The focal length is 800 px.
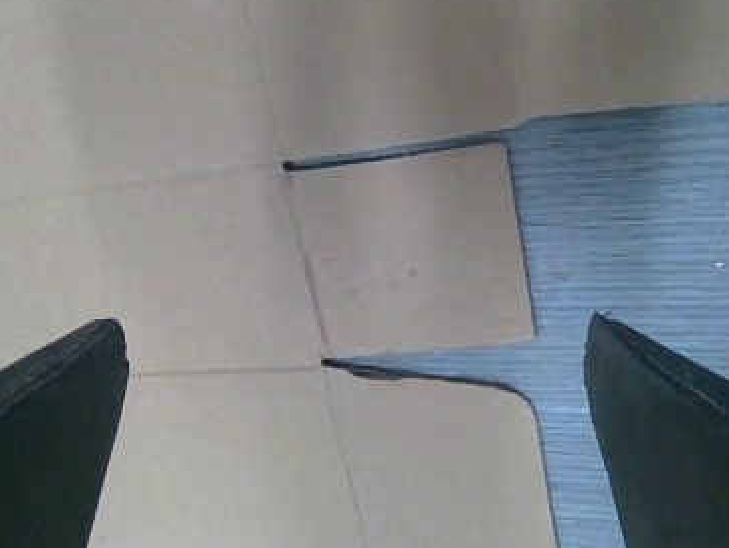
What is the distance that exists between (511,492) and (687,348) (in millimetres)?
66

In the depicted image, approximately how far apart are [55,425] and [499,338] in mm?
124

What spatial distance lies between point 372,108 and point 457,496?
0.382 ft

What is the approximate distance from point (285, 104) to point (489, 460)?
4.49 inches

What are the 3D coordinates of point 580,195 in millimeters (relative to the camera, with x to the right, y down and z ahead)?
(52, -19, 190)

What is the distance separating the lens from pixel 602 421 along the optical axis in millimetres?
140

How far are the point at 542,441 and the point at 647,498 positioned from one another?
0.103 metres

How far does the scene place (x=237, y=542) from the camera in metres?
0.271

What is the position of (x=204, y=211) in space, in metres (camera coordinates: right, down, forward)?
(-0.045, -0.018, 0.222)

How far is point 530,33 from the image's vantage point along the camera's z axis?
0.178 m

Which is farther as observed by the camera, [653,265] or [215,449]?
[215,449]

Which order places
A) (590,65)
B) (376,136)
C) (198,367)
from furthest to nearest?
(198,367) > (376,136) > (590,65)

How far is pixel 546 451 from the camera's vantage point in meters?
0.221

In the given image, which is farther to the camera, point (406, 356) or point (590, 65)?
point (406, 356)

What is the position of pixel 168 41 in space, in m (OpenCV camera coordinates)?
(-0.051, -0.061, 0.204)

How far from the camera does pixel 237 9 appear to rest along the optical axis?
195mm

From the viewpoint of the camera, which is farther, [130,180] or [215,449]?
[215,449]

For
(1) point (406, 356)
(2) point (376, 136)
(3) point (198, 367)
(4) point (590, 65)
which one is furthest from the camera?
(3) point (198, 367)

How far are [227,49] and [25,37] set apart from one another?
0.062 m

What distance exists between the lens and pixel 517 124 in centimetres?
18.7

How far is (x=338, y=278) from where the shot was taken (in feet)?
0.715

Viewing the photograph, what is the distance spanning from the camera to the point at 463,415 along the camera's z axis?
0.735ft

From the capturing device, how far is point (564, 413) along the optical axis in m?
0.215
